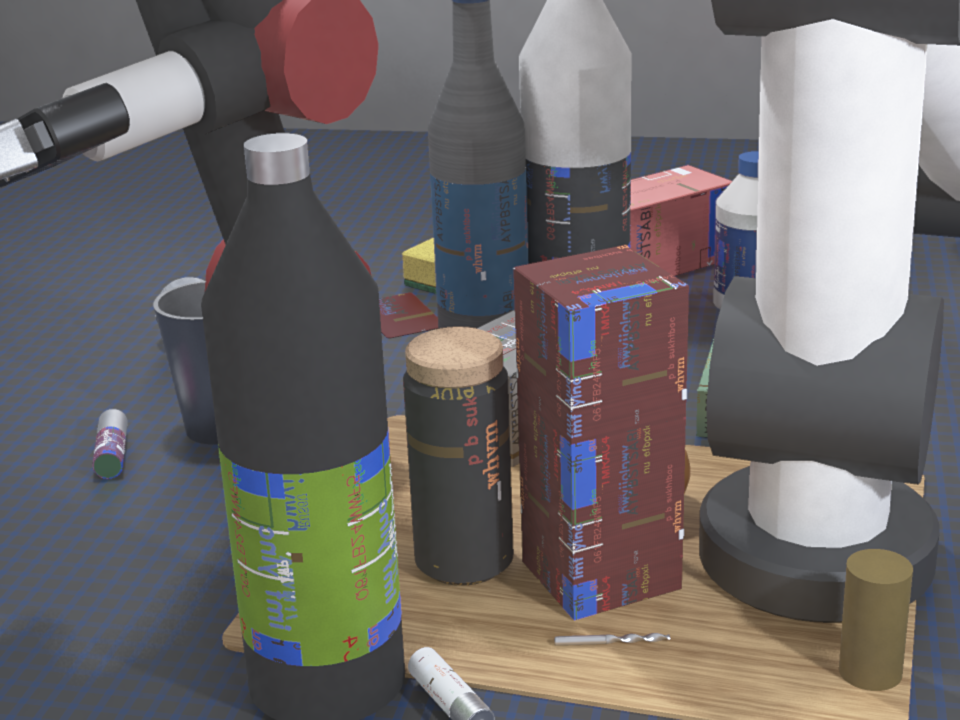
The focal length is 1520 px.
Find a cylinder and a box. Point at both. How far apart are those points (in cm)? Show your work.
Cylinder: pixel (875, 619), depth ≈ 80.9 cm
Box: pixel (601, 427), depth ≈ 85.1 cm
Difference in the image plane ≈ 17.4 cm
Depth difference = 85.1 - 80.9 = 4.2 cm
Total distance = sqrt(difference in the image plane^2 + depth difference^2) = sqrt(17.4^2 + 4.2^2) = 17.9 cm
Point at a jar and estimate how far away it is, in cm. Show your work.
Location: (459, 455)
Edges: (452, 327), (468, 584)
Size in the image = sqrt((468 - 452)^2 + (584 - 327)^2) = 257 px
Real size ≈ 15.7 cm
Distance = focal length * real size / size in the image = 1520 * 15.7 / 257 = 92.9 cm
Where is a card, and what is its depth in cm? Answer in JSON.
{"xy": [405, 316], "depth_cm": 132.4}
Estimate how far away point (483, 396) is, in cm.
87.9
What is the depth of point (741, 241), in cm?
127.3
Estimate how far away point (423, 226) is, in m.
1.532
